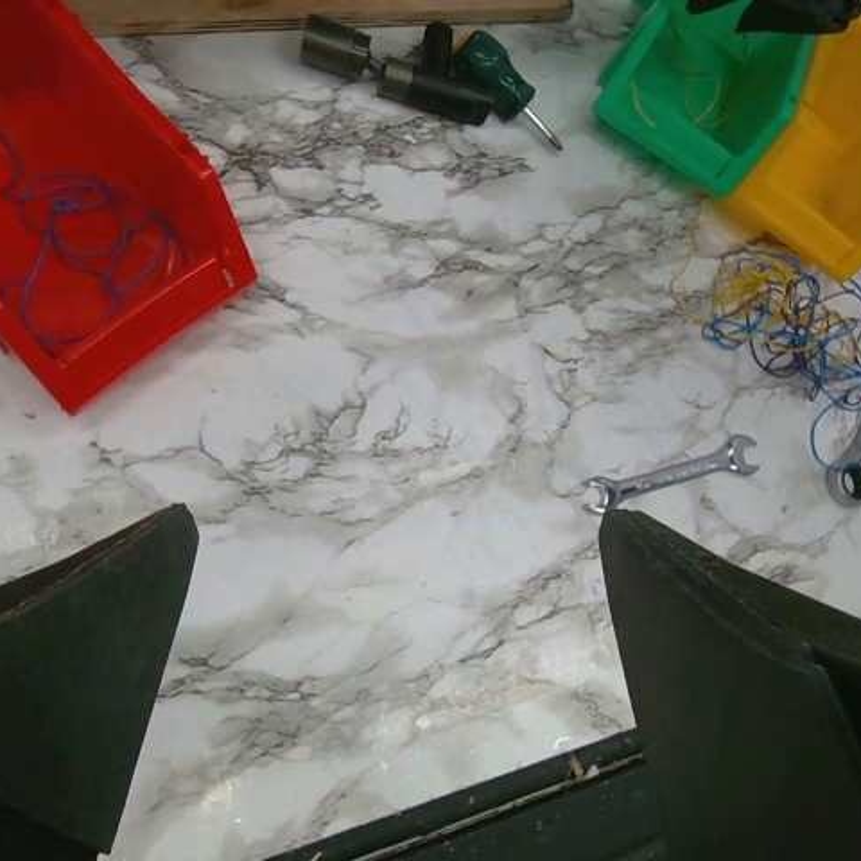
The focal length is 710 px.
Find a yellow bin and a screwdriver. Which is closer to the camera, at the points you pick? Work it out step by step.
Yellow bin: pixel (834, 187), depth ≈ 59.0 cm
Screwdriver: pixel (481, 54), depth ≈ 46.0 cm
Depths: 46.0 < 59.0
Closer: screwdriver
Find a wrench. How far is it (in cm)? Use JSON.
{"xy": [727, 458], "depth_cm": 49.4}
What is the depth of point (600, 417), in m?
0.467
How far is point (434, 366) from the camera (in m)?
0.434
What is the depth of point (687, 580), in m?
0.103
